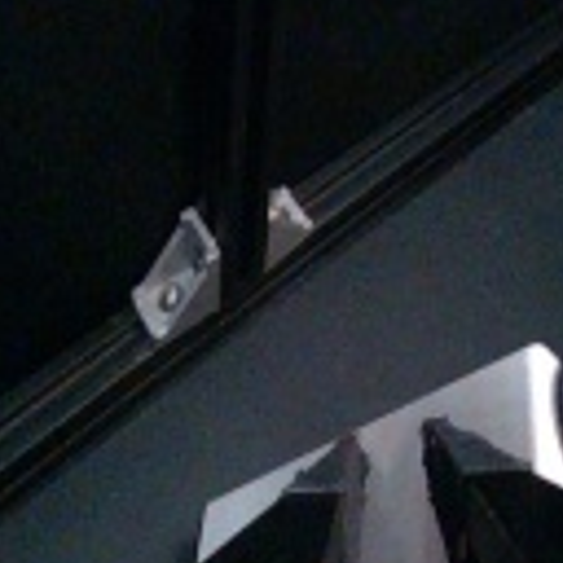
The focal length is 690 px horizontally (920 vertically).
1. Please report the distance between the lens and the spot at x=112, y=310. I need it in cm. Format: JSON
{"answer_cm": 25.1}
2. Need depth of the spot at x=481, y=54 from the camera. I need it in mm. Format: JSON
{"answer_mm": 317}
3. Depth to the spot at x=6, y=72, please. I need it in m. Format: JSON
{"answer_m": 0.172}
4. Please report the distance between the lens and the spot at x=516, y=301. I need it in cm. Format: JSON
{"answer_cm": 29.7}
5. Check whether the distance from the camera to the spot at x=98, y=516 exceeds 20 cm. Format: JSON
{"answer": true}
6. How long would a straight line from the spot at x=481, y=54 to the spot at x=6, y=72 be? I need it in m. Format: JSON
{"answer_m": 0.218}
